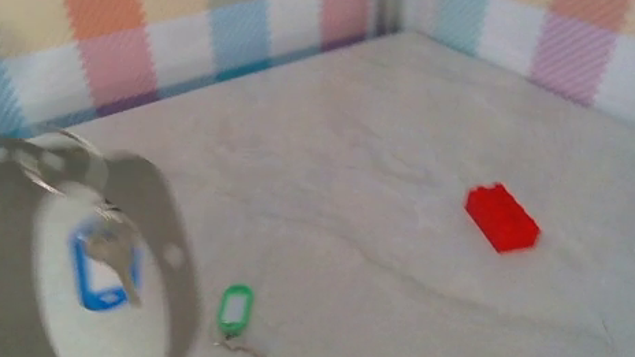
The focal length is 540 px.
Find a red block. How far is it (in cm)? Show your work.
Location: (500, 218)
Endpoints: (478, 186), (525, 250)
Span in pixels = sqrt((525 - 478)^2 + (250 - 186)^2) = 79 px
True span ≈ 6.7 cm
Depth = focal length * true span / span in pixels = 540 * 6.7 / 79 = 45.8 cm
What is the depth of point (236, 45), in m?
0.75
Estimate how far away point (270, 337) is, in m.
0.38
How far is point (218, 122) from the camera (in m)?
0.62
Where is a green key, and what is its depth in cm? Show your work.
Location: (234, 308)
Endpoints: (218, 308), (250, 315)
Span in pixels = sqrt((250 - 218)^2 + (315 - 308)^2) = 33 px
True span ≈ 2.5 cm
Depth = focal length * true span / span in pixels = 540 * 2.5 / 33 = 40.9 cm
